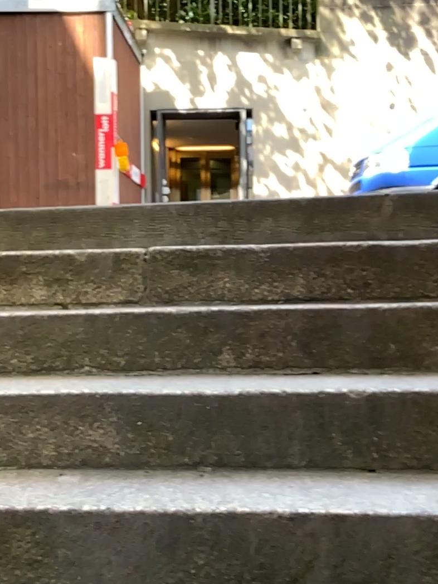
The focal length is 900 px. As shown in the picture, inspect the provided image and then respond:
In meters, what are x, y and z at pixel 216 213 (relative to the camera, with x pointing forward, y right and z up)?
(2.84, -0.01, 0.25)

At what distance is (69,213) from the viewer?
9.44 feet

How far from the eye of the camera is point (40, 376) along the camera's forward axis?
2.20m

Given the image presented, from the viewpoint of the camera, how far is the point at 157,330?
7.53ft

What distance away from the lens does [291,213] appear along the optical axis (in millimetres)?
2836

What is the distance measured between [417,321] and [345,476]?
534 mm

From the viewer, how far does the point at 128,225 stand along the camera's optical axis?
2.80 meters

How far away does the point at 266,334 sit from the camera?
2230mm

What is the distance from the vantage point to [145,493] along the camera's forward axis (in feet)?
5.67

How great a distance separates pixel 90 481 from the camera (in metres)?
1.81

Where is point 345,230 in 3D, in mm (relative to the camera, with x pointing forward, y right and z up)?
(2730, 388, 189)

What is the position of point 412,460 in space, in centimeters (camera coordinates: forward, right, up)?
(182, 39, -34)

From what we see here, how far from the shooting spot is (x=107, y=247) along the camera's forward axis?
269 cm
